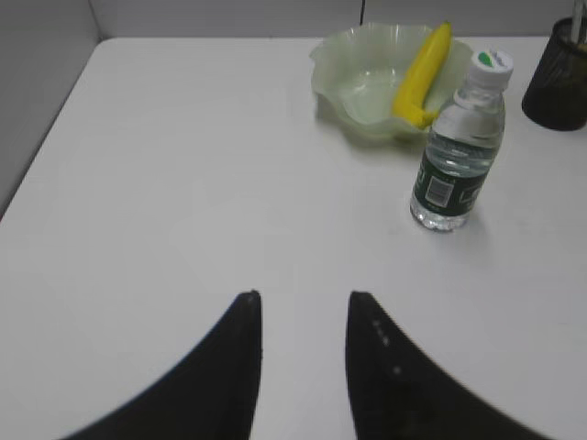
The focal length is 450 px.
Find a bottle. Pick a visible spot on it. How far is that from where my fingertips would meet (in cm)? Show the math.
Where the fingertips would meet: at (303, 336), depth ≈ 12.0 cm
Bottle: at (458, 156), depth ≈ 37.8 cm
Forward = object depth - fingertip depth = 37.8 - 12.0 = 25.8 cm
Right of the fingertips ≈ 13.4 cm
Down from the fingertips ≈ -7.4 cm
Total distance = √(forward² + right² + down²) = √(25.8² + 13.4² + (-7.4)²) = 30.0 cm
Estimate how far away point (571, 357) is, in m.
0.364
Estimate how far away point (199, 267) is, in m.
0.420
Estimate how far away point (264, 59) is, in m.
0.660
